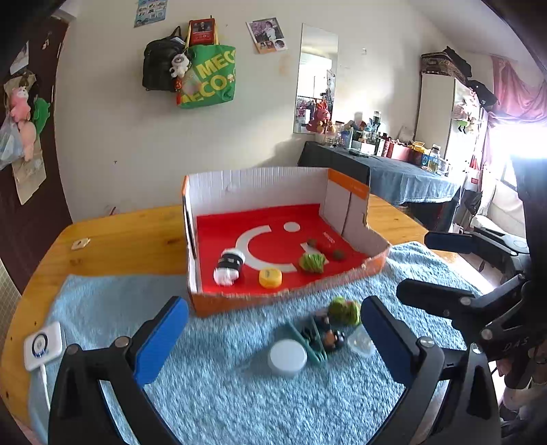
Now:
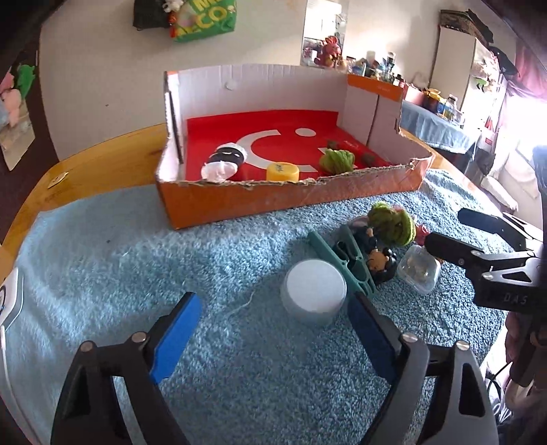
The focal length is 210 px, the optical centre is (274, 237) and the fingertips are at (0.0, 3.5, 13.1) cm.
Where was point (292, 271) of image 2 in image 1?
[273, 347]
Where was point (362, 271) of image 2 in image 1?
[318, 347]
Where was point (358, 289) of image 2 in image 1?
[314, 357]
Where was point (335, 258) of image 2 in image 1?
[301, 339]
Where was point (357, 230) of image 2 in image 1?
[319, 319]
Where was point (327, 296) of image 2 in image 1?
[294, 362]
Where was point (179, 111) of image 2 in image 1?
[191, 214]
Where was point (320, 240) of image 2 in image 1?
[292, 328]
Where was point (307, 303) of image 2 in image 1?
[282, 366]
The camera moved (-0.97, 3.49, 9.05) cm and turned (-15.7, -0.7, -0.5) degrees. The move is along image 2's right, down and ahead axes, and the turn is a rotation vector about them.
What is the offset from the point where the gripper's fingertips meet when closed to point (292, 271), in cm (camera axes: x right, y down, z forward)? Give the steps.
Match in image 1: (273, 347)
Lens distortion: large, but it mostly cancels out here
With the camera's turn undone = (273, 347) rotated by (15.7, 0.7, 0.5) degrees = (275, 281)
Shift in x = 275 - 292 = -17 px
Pixels from centre = 275 - 274 = 1 px
Depth = (focal length * move right - pixels from centre * move ahead) / shift = (210 * (-0.97) - 1 * 9.05) / (-17) = (-203.7 - 9.05) / (-17) = -212.75 / (-17) = 12.5 cm
Right of the camera = (x - centre x) * depth / focal length = (292 - 274) * 12.5 / 210 = 1.1 cm
Down from the camera = (y - centre y) * depth / focal length = (271 - 237) * 12.5 / 210 = 2.0 cm
Offset = (right, down, depth) - fingertips = (1.1, 2.0, 12.5) - (0.0, 3.5, 13.1) = (1.1, -1.5, -0.6) cm
Would closing now pinch that exact spot? maybe
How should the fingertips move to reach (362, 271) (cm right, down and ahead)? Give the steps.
Match in image 1: (318, 347)
Lens distortion: large, but it mostly cancels out here
With the camera's turn undone = (318, 347) rotated by (15.7, 0.7, 0.5) degrees = (316, 282)
Shift in x = 316 - 362 = -46 px
Pixels from centre = 316 - 274 = 42 px
Depth = (focal length * move right - pixels from centre * move ahead) / shift = (210 * (-0.97) - 42 * 9.05) / (-46) = (-203.7 - 380.1) / (-46) = -583.8 / (-46) = 12.7 cm
Right of the camera ~ 5.7 cm
Down from the camera ~ 2.2 cm
Offset = (right, down, depth) - fingertips = (5.7, 2.2, 12.7) - (0.0, 3.5, 13.1) = (5.7, -1.3, -0.4) cm
Would closing now pinch that exact spot? no
